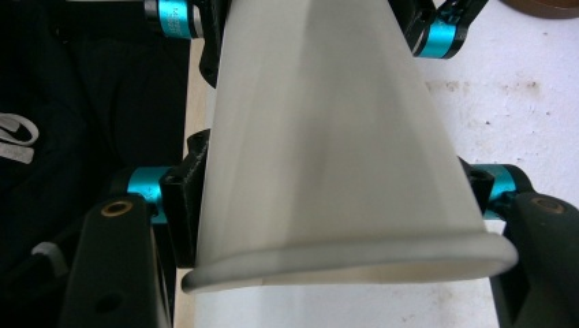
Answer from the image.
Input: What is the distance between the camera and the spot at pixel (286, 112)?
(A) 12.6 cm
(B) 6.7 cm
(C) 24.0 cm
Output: B
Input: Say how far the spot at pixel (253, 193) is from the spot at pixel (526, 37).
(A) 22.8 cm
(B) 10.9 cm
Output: A
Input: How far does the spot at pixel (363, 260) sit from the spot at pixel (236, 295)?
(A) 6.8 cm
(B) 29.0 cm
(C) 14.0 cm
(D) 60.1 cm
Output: C
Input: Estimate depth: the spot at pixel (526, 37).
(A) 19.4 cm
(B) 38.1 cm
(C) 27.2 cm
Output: A
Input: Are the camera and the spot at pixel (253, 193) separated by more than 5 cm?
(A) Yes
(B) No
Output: A
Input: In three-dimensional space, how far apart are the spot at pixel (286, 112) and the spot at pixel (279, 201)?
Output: 2.0 cm
